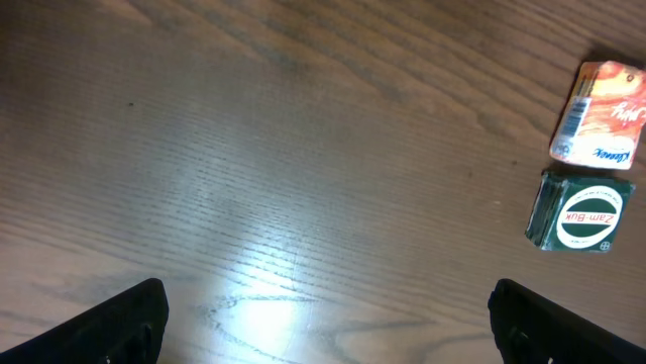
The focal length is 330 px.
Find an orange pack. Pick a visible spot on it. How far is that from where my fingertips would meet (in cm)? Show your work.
Where the fingertips would meet: at (322, 299), depth ≈ 9.5 cm
Orange pack: at (596, 141), depth ≈ 24.1 cm
Forward = object depth - fingertip depth = 24.1 - 9.5 = 14.6 cm
Right of the fingertips ≈ 20.2 cm
Down from the fingertips ≈ -6.5 cm
Total distance = √(forward² + right² + down²) = √(14.6² + 20.2² + (-6.5)²) = 25.8 cm
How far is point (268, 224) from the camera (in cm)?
26.7
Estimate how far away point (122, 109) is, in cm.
23.1
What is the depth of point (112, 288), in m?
0.272
